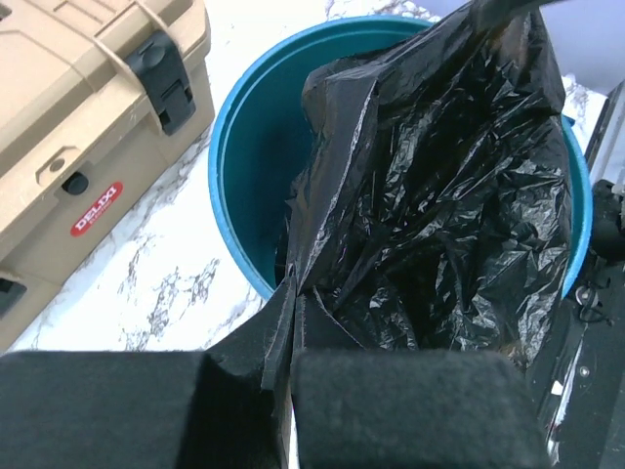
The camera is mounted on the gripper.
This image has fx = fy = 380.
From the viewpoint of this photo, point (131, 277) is 48 cm away.
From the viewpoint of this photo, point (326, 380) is 3 cm away.
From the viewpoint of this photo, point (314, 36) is 28 cm away.
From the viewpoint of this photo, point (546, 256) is 20 cm away.
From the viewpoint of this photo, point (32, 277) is 40 cm away.
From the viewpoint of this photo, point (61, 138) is 33 cm away.
